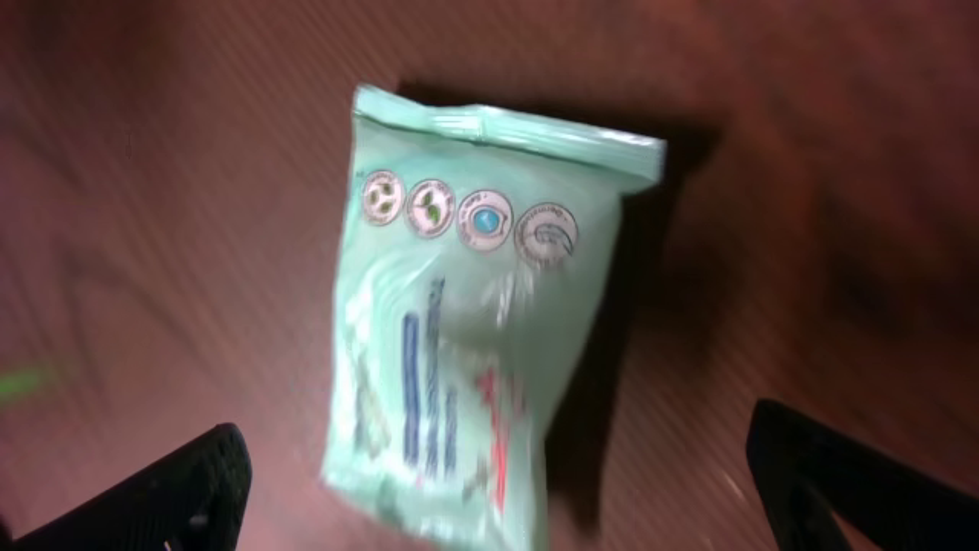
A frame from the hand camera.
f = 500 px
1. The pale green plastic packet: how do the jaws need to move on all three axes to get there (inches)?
0.0 inches right, 1.7 inches up and 1.5 inches forward
